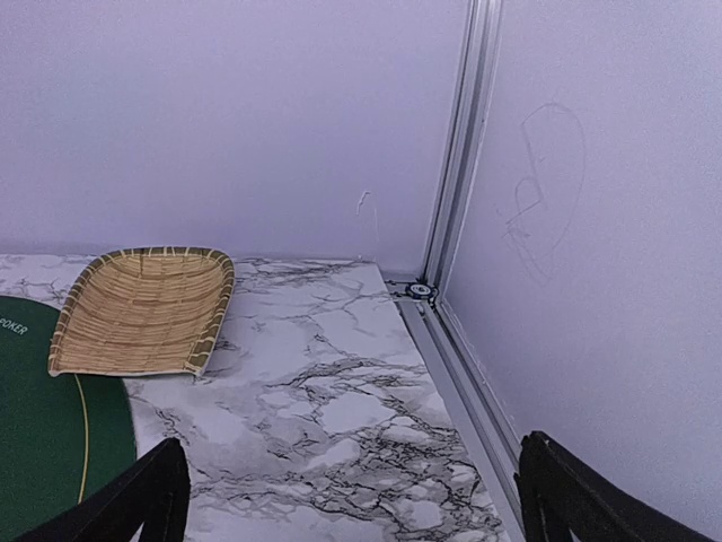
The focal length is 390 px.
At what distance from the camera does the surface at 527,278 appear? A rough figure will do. 13 in.
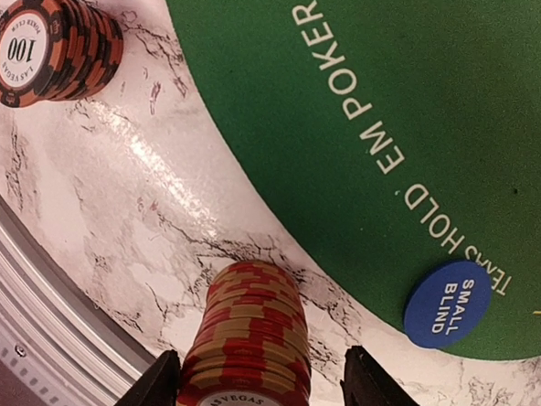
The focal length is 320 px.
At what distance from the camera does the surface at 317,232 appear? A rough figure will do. 5 in.
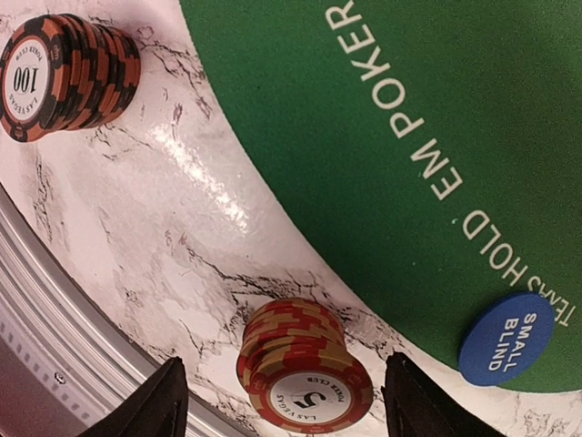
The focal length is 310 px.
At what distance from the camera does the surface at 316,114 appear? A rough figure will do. 4 in.
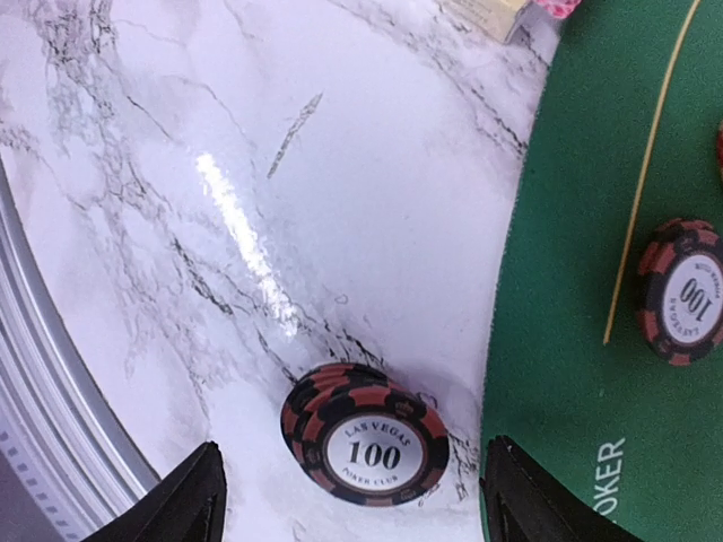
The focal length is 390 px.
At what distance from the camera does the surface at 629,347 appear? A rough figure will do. 4 in.
